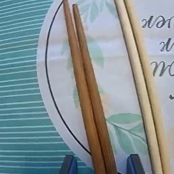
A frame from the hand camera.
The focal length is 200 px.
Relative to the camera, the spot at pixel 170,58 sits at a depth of 125 mm.
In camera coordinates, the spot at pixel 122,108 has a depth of 122 mm.
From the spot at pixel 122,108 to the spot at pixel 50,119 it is 45 mm.
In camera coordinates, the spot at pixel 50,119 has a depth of 124 mm.
